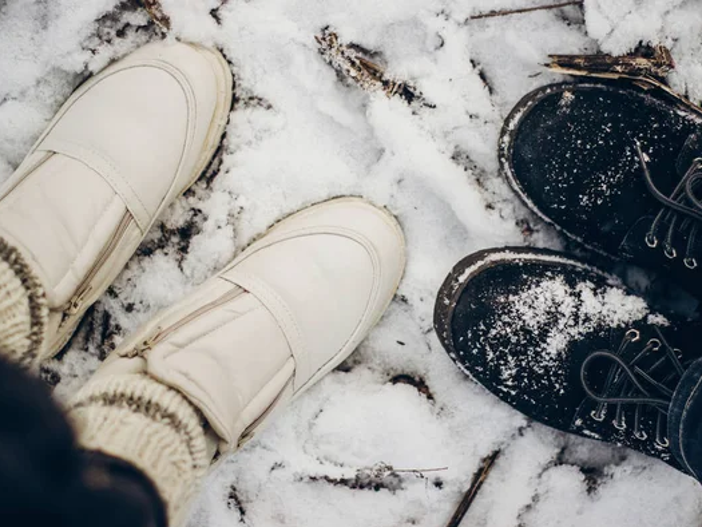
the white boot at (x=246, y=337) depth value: 0.525 m
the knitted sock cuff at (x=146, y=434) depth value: 0.432 m
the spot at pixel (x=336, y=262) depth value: 0.575 m
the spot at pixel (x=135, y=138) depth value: 0.565 m
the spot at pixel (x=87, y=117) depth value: 0.569 m
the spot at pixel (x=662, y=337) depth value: 0.578 m
